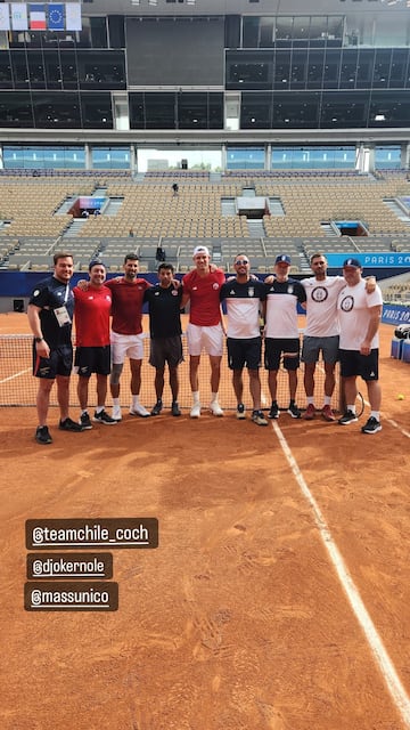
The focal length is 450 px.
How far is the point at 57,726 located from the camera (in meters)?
2.13

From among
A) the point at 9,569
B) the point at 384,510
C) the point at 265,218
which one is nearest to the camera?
the point at 9,569

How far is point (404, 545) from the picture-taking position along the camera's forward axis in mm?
3549

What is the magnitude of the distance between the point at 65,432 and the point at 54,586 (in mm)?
3180

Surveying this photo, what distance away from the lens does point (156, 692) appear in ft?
7.50

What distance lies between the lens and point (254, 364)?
6.39m

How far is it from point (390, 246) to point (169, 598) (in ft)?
90.7

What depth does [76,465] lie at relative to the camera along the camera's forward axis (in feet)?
16.5

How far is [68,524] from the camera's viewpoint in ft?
12.5

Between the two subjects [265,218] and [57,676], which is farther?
[265,218]

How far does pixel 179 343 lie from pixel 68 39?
37.7 meters

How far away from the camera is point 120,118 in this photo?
119ft

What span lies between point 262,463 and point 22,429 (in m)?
3.45

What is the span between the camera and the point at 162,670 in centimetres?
243

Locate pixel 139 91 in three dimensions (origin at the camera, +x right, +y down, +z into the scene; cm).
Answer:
(-510, -2123, 3494)

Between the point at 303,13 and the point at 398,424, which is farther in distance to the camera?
the point at 303,13

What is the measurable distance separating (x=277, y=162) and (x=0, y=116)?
23.3 metres

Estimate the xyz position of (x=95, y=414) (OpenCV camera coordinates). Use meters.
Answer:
(-1.64, 0.74, 6.68)

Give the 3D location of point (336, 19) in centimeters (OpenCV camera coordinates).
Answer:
(991, -2596, 3381)

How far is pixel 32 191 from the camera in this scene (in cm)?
3559

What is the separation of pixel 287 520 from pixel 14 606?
7.25ft

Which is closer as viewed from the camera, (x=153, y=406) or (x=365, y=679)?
(x=365, y=679)

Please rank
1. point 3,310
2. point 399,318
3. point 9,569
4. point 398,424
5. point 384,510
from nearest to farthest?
point 9,569 → point 384,510 → point 398,424 → point 399,318 → point 3,310
